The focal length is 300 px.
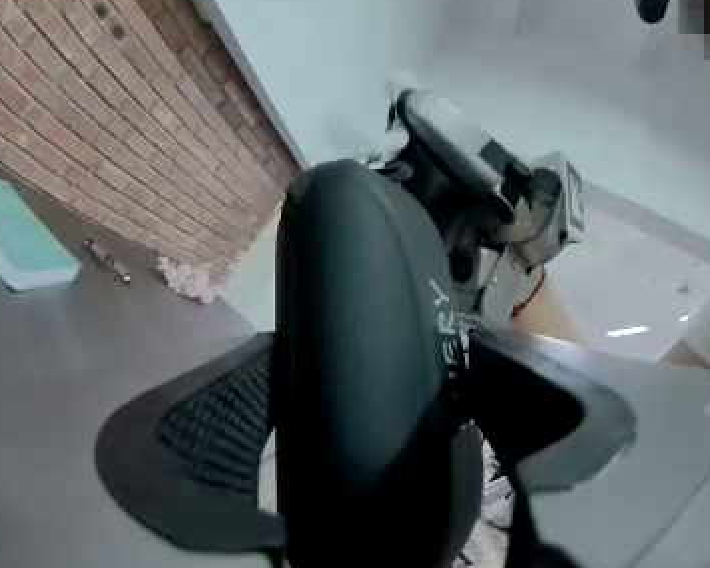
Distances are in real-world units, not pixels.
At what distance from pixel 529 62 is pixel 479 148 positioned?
7.182 ft

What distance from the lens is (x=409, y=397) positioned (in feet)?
0.34

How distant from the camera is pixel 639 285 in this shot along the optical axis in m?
1.83

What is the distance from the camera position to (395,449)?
0.10 m

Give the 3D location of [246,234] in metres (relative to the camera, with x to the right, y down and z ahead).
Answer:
(-0.517, -0.218, 1.388)

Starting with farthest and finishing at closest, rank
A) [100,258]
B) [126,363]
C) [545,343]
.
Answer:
1. [100,258]
2. [126,363]
3. [545,343]

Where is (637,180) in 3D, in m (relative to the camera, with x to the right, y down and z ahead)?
(1.600, -0.465, 1.230)

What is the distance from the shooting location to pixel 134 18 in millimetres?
467

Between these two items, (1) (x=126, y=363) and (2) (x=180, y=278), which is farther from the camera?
(2) (x=180, y=278)

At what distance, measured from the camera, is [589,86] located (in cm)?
133.0

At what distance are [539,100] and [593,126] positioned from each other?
1.233ft

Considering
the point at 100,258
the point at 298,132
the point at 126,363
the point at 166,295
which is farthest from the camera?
the point at 298,132

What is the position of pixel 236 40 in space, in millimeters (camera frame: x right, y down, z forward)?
(-356, -653, 631)

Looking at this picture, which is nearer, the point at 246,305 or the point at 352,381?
the point at 352,381

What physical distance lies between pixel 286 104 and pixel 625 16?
84.67 inches

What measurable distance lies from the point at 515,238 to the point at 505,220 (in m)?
0.01

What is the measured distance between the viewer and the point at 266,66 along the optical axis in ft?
2.49

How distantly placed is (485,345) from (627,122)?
7.240 ft

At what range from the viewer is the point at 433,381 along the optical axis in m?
0.11

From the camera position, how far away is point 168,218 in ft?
3.21

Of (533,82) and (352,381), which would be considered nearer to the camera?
(352,381)

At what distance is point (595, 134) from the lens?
4.294 ft

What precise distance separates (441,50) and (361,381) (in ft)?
7.69
